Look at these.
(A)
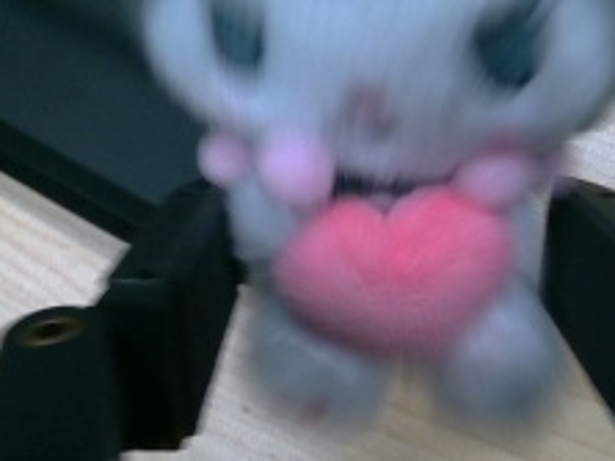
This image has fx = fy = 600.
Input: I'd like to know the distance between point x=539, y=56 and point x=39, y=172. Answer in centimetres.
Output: 18.9 centimetres.
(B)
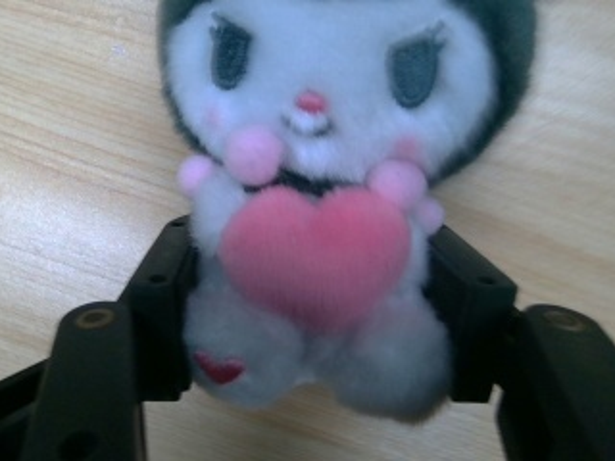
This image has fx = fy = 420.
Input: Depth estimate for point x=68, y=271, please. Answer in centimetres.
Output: 11.5 centimetres.
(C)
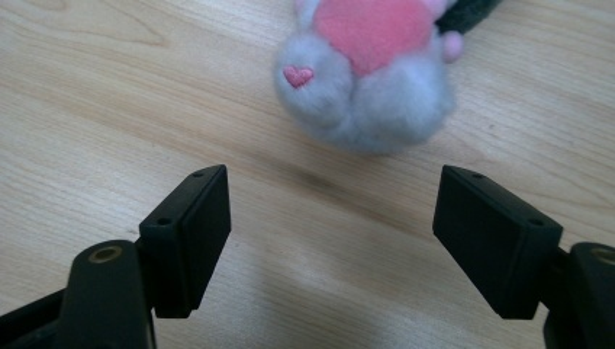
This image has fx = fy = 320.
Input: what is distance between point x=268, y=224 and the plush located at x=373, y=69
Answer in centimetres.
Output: 7.4 centimetres.
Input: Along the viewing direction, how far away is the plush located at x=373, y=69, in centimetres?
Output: 8.5 centimetres.
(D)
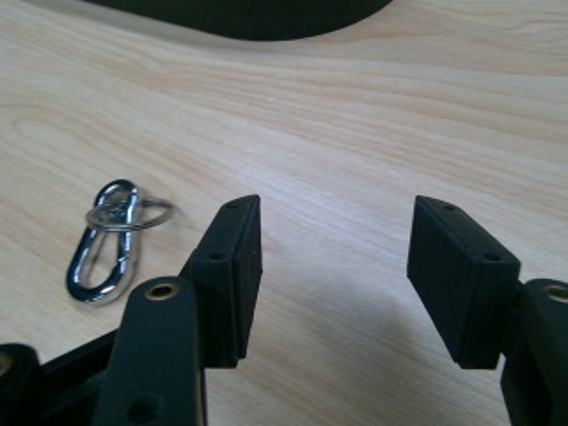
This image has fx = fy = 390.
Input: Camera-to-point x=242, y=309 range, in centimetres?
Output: 7.8 centimetres.
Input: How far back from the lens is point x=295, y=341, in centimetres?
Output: 11.9 centimetres.
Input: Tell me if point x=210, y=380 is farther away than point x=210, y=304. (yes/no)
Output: Yes.
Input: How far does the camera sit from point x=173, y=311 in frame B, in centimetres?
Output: 7.1 centimetres.
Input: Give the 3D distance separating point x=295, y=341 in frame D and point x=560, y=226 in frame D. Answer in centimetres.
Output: 9.7 centimetres.
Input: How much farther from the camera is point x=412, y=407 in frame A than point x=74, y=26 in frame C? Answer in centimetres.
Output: 5.7 centimetres.
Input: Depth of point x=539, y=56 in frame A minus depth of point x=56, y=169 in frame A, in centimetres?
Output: -14.3 centimetres.
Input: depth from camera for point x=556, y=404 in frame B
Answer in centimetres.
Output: 5.7 centimetres.
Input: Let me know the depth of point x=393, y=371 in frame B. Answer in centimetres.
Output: 7.5 centimetres.
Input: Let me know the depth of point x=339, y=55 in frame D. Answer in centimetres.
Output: 18.6 centimetres.
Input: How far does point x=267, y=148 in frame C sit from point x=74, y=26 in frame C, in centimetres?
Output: 10.1 centimetres.
